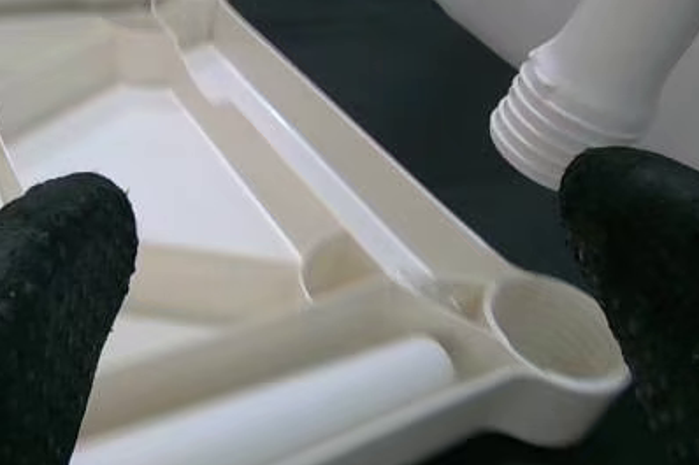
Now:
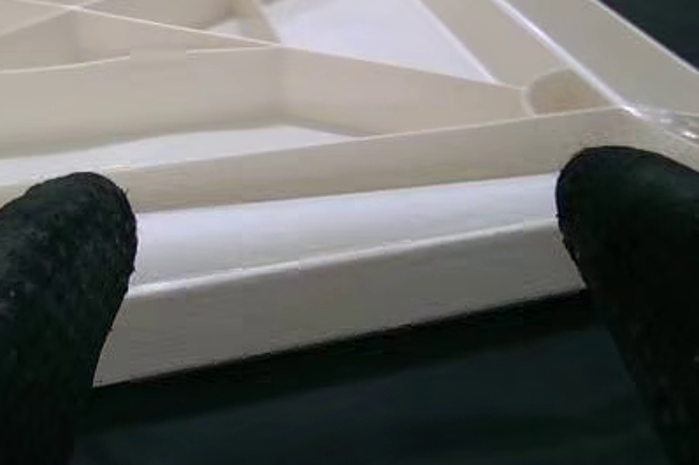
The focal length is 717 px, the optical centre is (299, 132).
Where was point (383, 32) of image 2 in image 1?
[162, 161]
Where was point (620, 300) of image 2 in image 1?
on the gripper
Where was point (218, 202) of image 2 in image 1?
hidden
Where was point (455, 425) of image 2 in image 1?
out of view
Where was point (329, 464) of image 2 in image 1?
out of view
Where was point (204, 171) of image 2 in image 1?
out of view
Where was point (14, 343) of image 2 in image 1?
on the gripper
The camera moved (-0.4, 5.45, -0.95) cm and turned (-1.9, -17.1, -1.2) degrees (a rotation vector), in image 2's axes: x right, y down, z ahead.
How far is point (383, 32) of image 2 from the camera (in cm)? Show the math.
Match in image 1: (162, 161)
Lens distortion: small
Corrected for the turn = (162, 161) rotated by (1.9, 17.1, 1.2) degrees = (378, 136)
Parallax in y = 136 − 32 = 104 px
Pixels from centre = 136 − 132 = 4 px
Depth = (focal length × move down − pixels from centre × move ahead) ÷ parallax = (717 × 5.45 − 4 × (-0.95)) ÷ 104 = (3907.65 − (-3.8)) ÷ 104 = 3911.45 ÷ 104 = 37.6 cm
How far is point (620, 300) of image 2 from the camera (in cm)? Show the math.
Match in image 1: it moves with the camera, so can't triangulate
Depth by eye ≈ 8.6 cm
